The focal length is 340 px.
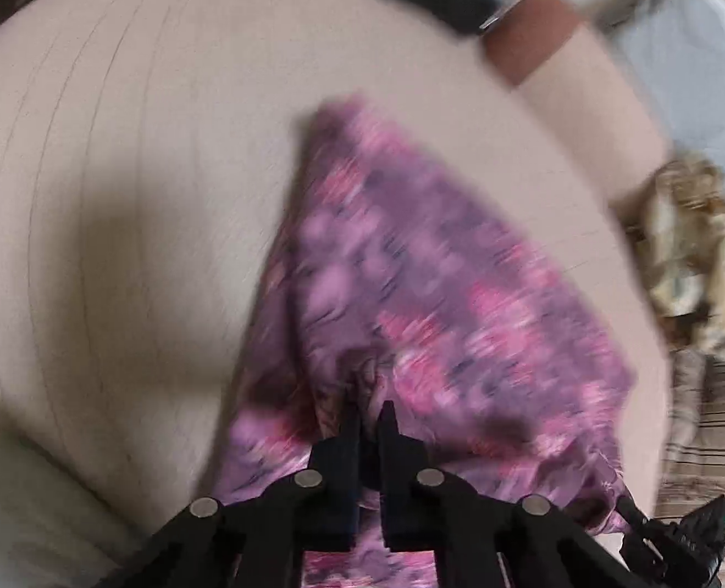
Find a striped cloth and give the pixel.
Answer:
(710,437)

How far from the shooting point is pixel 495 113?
1.238ft

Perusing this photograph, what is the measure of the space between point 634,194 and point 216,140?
70.3cm

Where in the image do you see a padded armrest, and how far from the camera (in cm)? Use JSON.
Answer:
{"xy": [584, 80], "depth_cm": 40.2}

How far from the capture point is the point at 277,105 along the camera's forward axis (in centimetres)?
21.2

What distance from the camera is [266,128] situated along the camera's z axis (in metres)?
0.202

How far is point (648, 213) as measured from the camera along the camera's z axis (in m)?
0.457

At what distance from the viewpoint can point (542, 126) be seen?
1.563 feet

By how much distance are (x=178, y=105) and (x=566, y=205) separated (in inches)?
18.36

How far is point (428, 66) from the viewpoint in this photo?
12.96 inches

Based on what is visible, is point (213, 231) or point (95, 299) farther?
point (213, 231)

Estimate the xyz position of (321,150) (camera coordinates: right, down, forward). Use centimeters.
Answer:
(-2.7, -9.5, 20.8)

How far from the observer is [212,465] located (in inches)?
5.35

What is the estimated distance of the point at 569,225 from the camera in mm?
387

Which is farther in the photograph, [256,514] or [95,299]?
[95,299]

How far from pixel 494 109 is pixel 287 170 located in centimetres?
33.4

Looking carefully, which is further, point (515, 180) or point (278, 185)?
point (515, 180)

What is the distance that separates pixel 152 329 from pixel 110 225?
63 millimetres

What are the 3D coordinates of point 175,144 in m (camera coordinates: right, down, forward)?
(-0.113, -0.094, 0.169)
